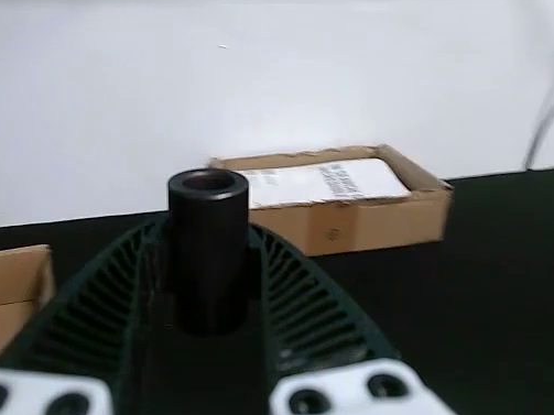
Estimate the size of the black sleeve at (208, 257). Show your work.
Physical size ≈ 4.1 cm
Edges: (208, 167), (208, 334)
Size in the image = 334 − 167 = 167 px
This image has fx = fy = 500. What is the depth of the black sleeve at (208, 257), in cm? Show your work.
Depth = focal length × physical size / size in the image = 500 × 4.1 / 167 = 12.3 cm
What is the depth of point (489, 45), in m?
0.516
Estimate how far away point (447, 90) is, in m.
0.522
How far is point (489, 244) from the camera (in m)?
0.431
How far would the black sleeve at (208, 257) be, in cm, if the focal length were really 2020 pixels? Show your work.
Depth = focal length × physical size / size in the image = 2020 × 4.1 / 167 = 49.6 cm
